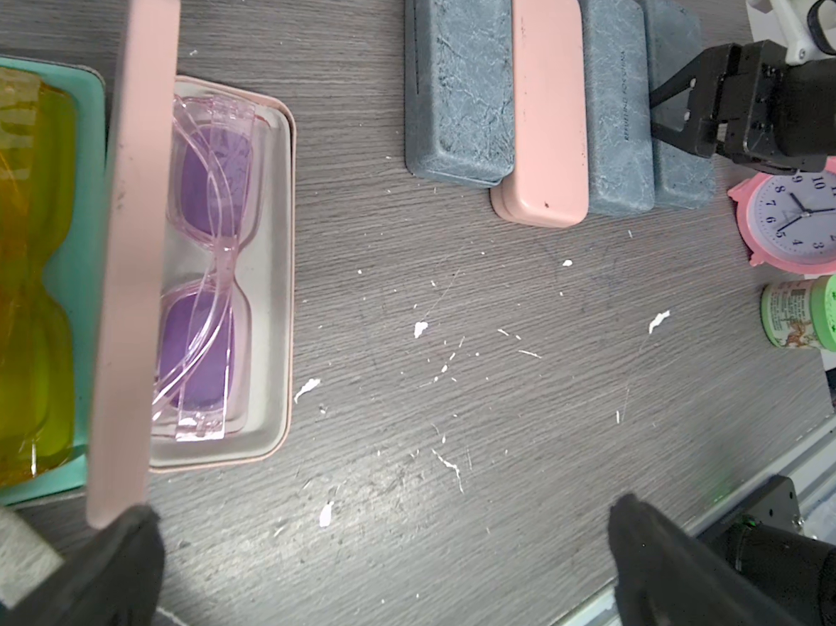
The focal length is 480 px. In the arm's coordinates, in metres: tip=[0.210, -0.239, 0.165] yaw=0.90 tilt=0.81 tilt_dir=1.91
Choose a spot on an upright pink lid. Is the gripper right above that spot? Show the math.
Upright pink lid: pixel (135, 238)
Going straight down, the gripper lands at: (228, 437)
Gap right in the picture ≈ -0.046 m
Gap up in the picture ≈ 0.067 m
Picture right, in the arm's axes = (cos(yaw), sin(yaw)) = (cos(0.90), sin(0.90)) = (0.622, 0.783)
Picture up, in the arm's axes = (-sin(yaw), cos(yaw)) = (-0.783, 0.622)
Move = gap right × picture right + gap up × picture up = -0.046 × (0.622, 0.783) + 0.067 × (-0.783, 0.622) = (-0.081, 0.006) m
Target = tip + move = (0.210, -0.239) + (-0.081, 0.006) = (0.129, -0.233) m
Distance to move = √((-0.081)² + 0.006²) = 0.081 m
Lined up (within 0.02 m)? 0.081 ≥ 0.02, so no
